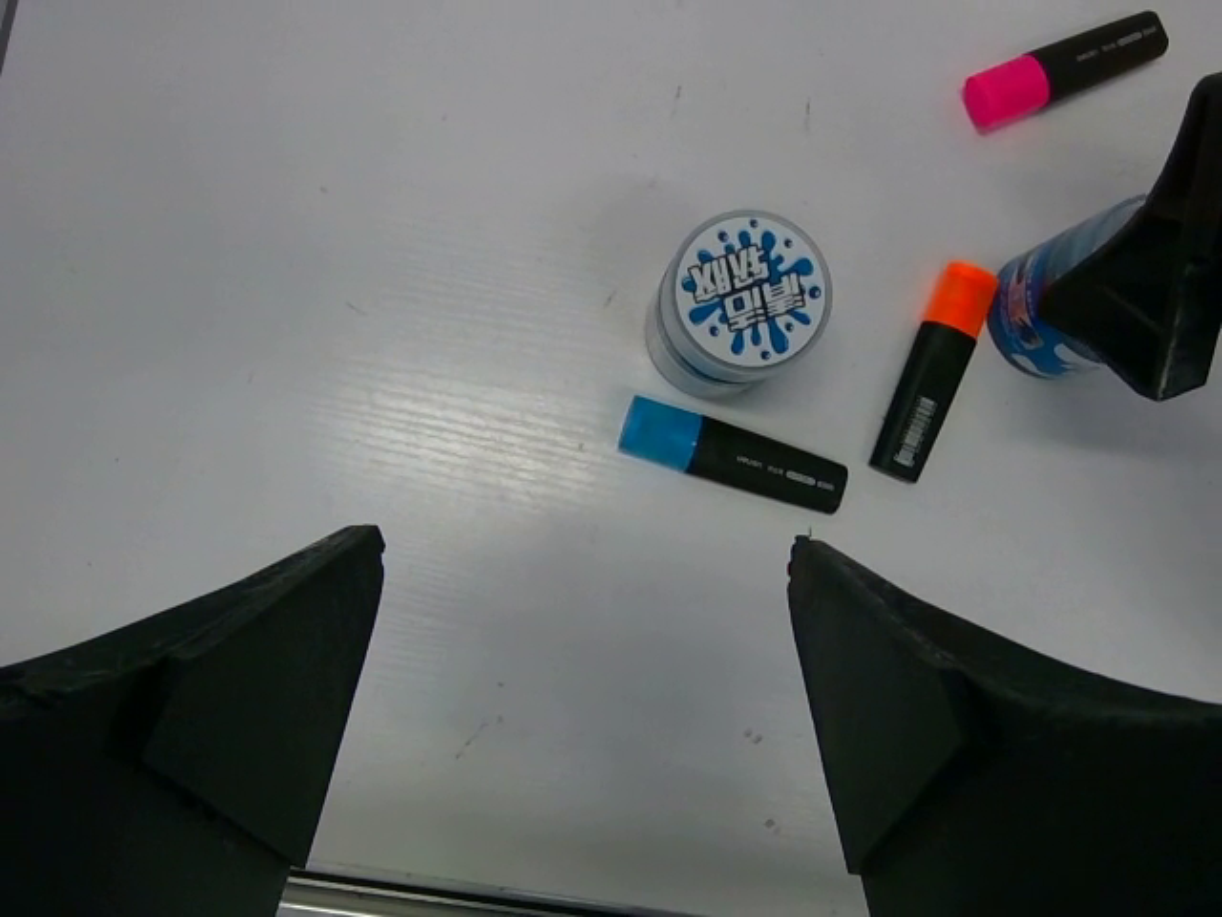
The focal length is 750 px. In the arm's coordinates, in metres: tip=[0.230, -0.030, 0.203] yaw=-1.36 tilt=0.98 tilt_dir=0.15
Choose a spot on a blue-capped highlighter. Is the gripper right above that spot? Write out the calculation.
Blue-capped highlighter: at (694, 444)
Spot straight below the gripper: (558, 541)
Offset right in the picture ≈ 0.058 m
Offset up in the picture ≈ 0.043 m
Picture right, in the arm's axes = (cos(yaw), sin(yaw)) = (cos(-1.36), sin(-1.36)) = (0.209, -0.978)
Picture up, in the arm's axes = (-sin(yaw), cos(yaw)) = (0.978, 0.209)
Move = offset right * picture right + offset up * picture up = 0.058 * (0.209, -0.978) + 0.043 * (0.978, 0.209) = (0.054, -0.048) m
Target = tip + move = (0.230, -0.030) + (0.054, -0.048) = (0.284, -0.078) m
Length of the move = sqrt(0.054^2 + (-0.048)^2) = 0.072 m
Lined up (within 0.02 m)? 0.072 >= 0.02, so no
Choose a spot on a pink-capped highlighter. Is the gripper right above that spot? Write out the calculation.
Pink-capped highlighter: at (1012, 90)
Spot straight below the gripper: (558, 541)
Offset right in the picture ≈ 0.212 m
Offset up in the picture ≈ 0.214 m
Picture right, in the arm's axes = (cos(yaw), sin(yaw)) = (cos(-1.36), sin(-1.36)) = (0.209, -0.978)
Picture up, in the arm's axes = (-sin(yaw), cos(yaw)) = (0.978, 0.209)
Move = offset right * picture right + offset up * picture up = 0.212 * (0.209, -0.978) + 0.214 * (0.978, 0.209) = (0.254, -0.163) m
Target = tip + move = (0.230, -0.030) + (0.254, -0.163) = (0.484, -0.193) m
Length of the move = sqrt(0.254^2 + (-0.163)^2) = 0.302 m
Lined up (within 0.02 m)? 0.302 >= 0.02, so no
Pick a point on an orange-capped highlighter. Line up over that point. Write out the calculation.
Orange-capped highlighter: at (944, 344)
Spot straight below the gripper: (558, 541)
Offset right in the picture ≈ 0.175 m
Offset up in the picture ≈ 0.091 m
Picture right, in the arm's axes = (cos(yaw), sin(yaw)) = (cos(-1.36), sin(-1.36)) = (0.209, -0.978)
Picture up, in the arm's axes = (-sin(yaw), cos(yaw)) = (0.978, 0.209)
Move = offset right * picture right + offset up * picture up = 0.175 * (0.209, -0.978) + 0.091 * (0.978, 0.209) = (0.126, -0.152) m
Target = tip + move = (0.230, -0.030) + (0.126, -0.152) = (0.356, -0.182) m
Length of the move = sqrt(0.126^2 + (-0.152)^2) = 0.197 m
Lined up already (within 0.02 m)? 0.197 >= 0.02, so no
